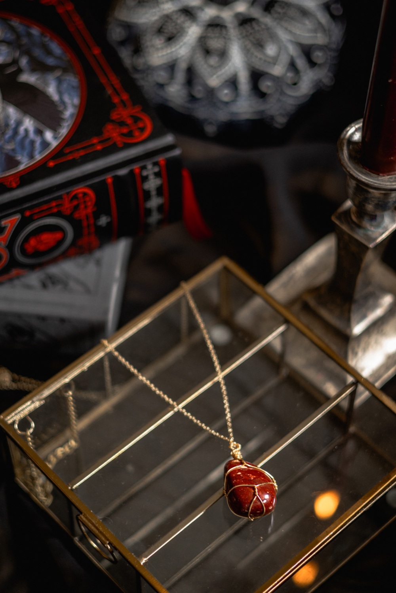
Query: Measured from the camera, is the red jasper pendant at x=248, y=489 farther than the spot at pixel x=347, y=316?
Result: no
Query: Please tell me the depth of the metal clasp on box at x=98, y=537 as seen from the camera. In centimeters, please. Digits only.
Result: 50.3
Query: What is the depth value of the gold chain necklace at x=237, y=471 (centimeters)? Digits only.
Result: 50.3
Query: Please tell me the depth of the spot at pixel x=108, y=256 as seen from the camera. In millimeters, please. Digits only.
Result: 608
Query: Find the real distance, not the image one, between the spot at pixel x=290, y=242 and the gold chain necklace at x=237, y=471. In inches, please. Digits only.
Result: 6.6
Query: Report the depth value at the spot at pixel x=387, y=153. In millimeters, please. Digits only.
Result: 485
